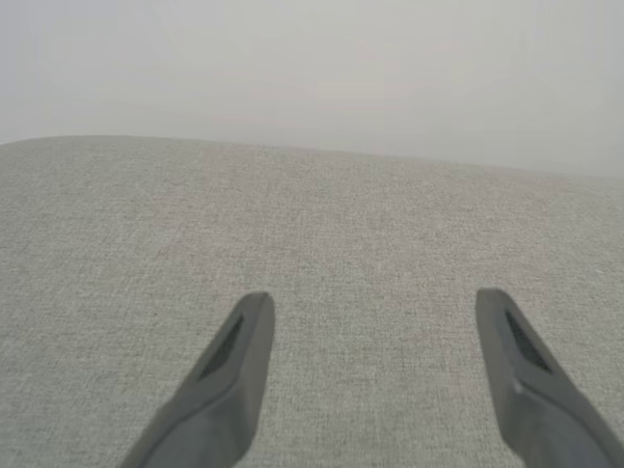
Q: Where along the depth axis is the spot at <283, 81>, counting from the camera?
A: ~23.4 inches
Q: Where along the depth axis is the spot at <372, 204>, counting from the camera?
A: ~13.6 inches
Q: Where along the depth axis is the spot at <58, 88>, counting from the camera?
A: ~24.4 inches
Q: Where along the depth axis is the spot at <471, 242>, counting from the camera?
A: ~12.1 inches
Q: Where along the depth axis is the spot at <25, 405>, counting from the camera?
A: ~8.7 inches
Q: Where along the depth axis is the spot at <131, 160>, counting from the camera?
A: ~16.3 inches
